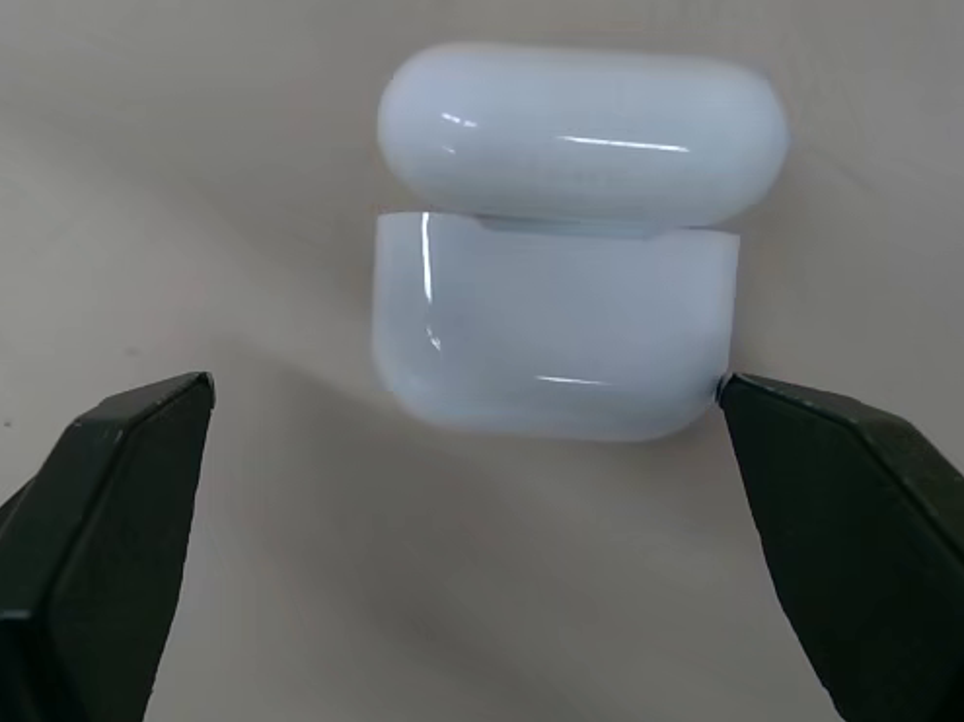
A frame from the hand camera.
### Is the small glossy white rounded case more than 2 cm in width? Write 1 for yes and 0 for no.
1

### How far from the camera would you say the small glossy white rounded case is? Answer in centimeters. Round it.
9

